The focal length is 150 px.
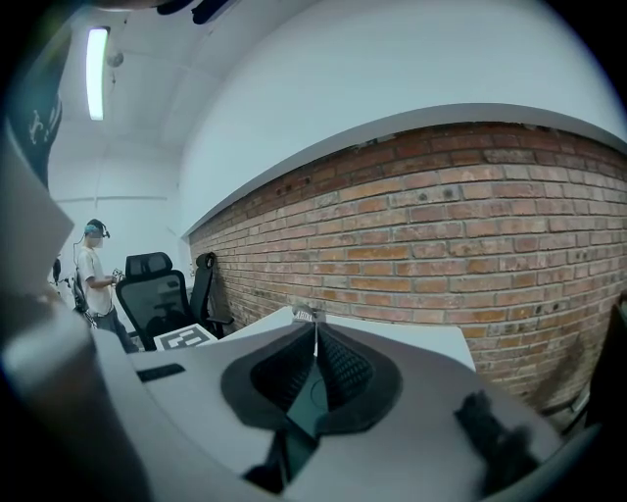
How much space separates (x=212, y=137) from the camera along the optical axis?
100.2 cm

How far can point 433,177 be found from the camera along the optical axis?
38.0cm

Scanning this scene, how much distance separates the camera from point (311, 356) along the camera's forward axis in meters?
0.097

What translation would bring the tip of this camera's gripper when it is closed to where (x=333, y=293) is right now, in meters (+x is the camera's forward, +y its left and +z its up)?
(0.530, -0.091, -0.135)

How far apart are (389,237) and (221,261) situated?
4.586 feet

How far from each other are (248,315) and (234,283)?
11.47 inches

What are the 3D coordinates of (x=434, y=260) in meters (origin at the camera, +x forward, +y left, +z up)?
(0.410, -0.394, -0.030)

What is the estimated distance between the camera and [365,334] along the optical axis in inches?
3.36

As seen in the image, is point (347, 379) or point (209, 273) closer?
point (347, 379)

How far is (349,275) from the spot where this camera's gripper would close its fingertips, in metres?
0.504

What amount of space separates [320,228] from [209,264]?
50.23 inches

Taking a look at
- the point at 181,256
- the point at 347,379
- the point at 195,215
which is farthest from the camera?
the point at 181,256

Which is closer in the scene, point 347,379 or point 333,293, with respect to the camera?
point 347,379

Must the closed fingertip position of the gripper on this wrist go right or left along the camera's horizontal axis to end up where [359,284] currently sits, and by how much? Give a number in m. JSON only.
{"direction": "right", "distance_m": 0.183}

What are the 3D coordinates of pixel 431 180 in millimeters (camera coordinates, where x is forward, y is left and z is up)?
(385, -384, 230)

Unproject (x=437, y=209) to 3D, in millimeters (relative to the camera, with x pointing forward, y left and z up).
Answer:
(389, -396, 135)

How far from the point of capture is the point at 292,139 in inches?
19.80

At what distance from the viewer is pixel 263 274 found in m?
0.907

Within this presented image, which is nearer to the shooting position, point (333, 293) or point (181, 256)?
point (333, 293)

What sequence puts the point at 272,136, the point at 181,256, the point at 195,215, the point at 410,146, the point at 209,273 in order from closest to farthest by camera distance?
1. the point at 410,146
2. the point at 272,136
3. the point at 209,273
4. the point at 195,215
5. the point at 181,256

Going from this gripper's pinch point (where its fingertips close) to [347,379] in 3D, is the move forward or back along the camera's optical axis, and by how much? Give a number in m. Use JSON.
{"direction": "back", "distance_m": 0.039}

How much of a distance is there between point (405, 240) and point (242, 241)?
3.294ft

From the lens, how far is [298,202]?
2.277 ft

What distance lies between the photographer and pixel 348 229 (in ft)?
1.870

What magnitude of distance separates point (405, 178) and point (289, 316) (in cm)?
75.0

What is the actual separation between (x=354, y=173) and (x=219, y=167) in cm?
96.1

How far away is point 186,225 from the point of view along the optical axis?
158.7 centimetres
